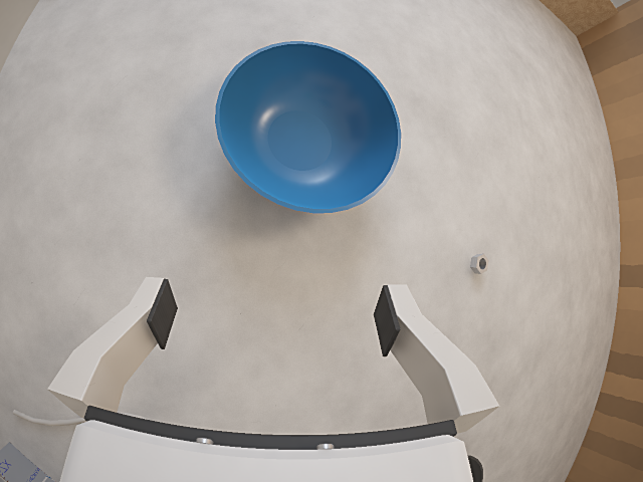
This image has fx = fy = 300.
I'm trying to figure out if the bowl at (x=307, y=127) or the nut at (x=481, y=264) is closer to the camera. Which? The bowl.
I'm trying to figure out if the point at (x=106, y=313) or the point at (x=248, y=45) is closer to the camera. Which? The point at (x=106, y=313).
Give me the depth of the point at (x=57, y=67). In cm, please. It's about 18.1 centimeters away.
